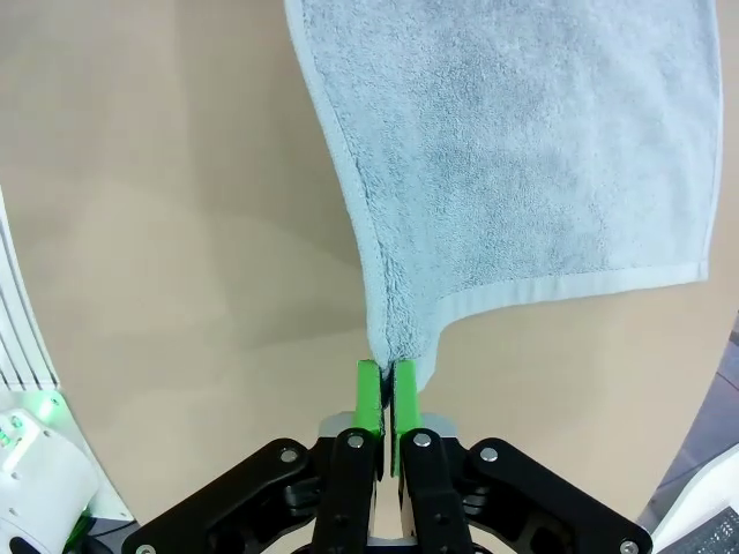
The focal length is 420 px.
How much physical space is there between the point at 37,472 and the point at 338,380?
398mm

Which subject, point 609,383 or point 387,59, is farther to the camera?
point 609,383

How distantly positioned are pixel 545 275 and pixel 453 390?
3.85 inches

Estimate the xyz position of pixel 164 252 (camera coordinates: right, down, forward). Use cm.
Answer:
(-11.2, -1.8, 20.7)

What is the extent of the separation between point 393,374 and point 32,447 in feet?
1.583

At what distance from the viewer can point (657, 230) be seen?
247mm

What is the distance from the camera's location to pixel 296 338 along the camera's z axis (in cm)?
24.0

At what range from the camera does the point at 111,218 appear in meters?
0.194

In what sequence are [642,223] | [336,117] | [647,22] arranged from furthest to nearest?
[642,223] → [647,22] → [336,117]

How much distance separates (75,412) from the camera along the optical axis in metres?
0.241

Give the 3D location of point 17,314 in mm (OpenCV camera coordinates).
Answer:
(-385, 31, 337)

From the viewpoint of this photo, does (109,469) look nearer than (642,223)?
No

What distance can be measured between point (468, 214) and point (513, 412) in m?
0.161

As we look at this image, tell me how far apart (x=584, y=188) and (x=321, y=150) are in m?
0.156

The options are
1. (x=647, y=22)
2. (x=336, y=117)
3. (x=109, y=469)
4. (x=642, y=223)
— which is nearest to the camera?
(x=336, y=117)

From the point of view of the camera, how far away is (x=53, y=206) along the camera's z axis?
0.605 feet

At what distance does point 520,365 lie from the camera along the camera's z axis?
0.899 feet

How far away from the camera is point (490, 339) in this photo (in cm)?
26.1

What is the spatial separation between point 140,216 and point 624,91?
28.9 centimetres

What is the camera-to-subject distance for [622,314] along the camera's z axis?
27.3 cm

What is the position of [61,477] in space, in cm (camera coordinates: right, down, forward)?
(-36.7, 22.6, 36.0)

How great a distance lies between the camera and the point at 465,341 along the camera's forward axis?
25.8cm

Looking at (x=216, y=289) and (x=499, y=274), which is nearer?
(x=216, y=289)
